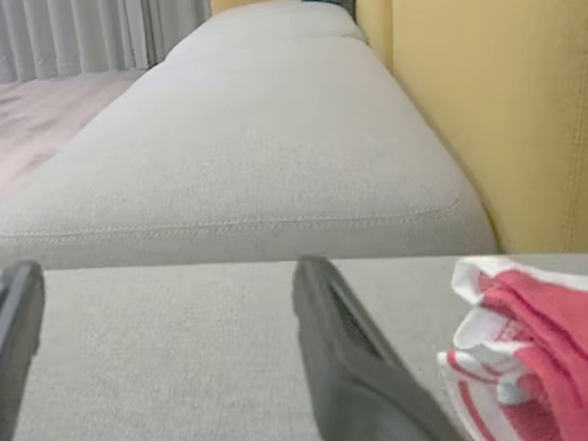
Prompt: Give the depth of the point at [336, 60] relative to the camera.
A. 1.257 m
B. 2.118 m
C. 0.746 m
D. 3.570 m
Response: A

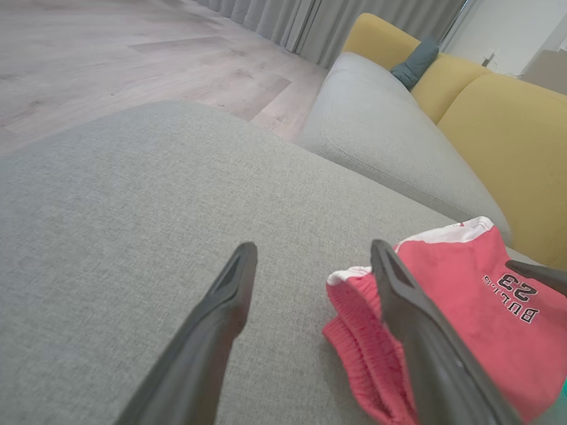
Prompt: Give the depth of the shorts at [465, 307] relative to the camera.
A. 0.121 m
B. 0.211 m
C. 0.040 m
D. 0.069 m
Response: B

